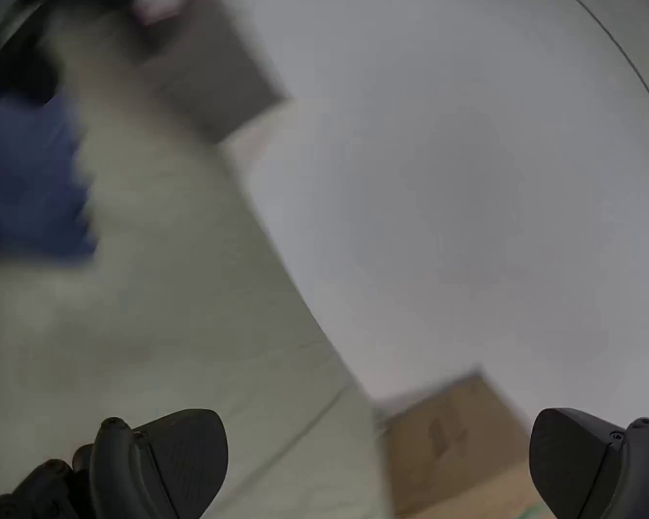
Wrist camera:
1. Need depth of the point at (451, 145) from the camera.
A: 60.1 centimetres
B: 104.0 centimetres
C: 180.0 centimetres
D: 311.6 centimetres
B
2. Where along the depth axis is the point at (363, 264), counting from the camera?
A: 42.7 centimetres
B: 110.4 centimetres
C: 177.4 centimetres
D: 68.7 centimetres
B
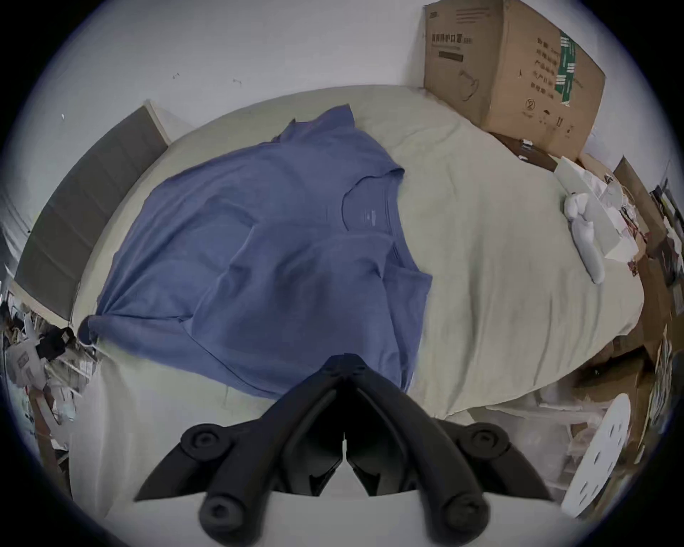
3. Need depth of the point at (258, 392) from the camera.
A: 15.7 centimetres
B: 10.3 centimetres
A
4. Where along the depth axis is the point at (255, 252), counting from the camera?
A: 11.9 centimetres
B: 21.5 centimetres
B
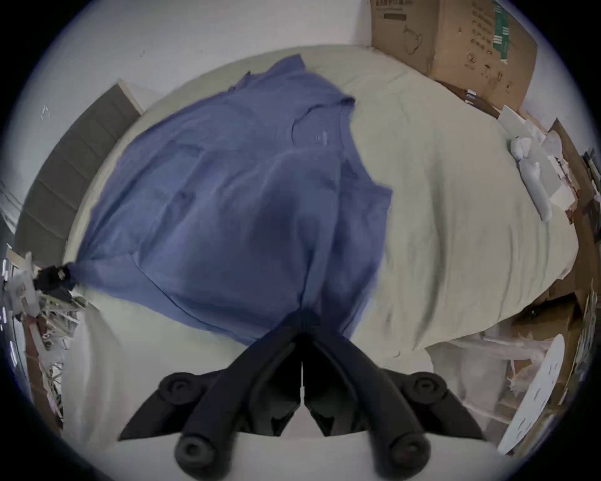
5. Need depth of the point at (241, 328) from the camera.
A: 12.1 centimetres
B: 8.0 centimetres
A
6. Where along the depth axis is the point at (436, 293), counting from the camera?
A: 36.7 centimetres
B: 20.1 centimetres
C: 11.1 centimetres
C
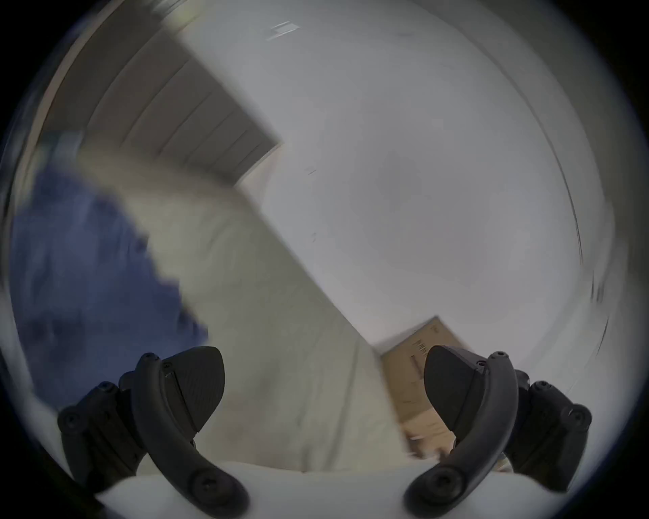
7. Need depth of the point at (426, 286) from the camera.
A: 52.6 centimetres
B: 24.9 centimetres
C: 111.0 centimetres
C
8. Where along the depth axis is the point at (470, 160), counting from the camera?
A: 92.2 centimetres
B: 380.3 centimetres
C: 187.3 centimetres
A
